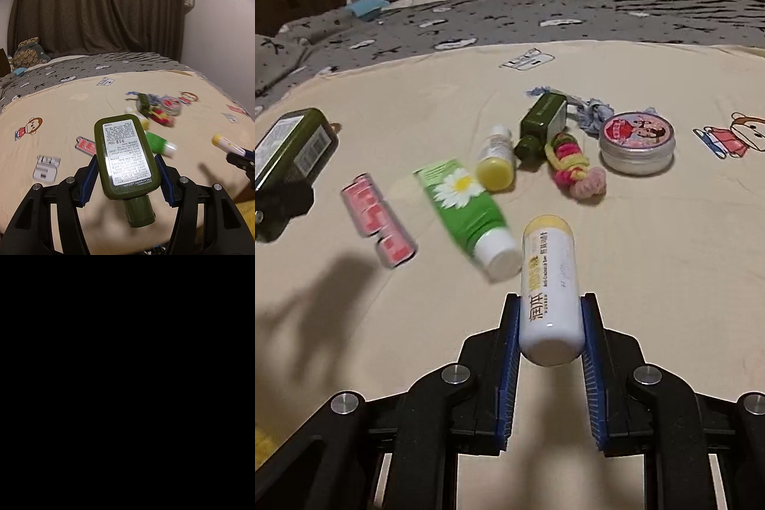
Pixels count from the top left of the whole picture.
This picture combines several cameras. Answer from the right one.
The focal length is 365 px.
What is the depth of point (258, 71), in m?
0.735
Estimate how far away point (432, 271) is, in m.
0.247
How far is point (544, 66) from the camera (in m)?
0.506
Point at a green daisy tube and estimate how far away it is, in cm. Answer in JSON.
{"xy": [467, 214], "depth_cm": 27.1}
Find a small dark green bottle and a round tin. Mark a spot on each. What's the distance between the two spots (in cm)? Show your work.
Small dark green bottle: at (541, 124), depth ≈ 30.8 cm
Round tin: at (638, 148), depth ≈ 28.9 cm
Offset in the image plane ≈ 8.4 cm
Depth offset = 30.8 − 28.9 = 1.9 cm
Distance = √(offset in the image plane² + depth offset²) = √(8.4² + 1.9²) = 8.6 cm
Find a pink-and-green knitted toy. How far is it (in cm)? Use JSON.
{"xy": [574, 169], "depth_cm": 28.4}
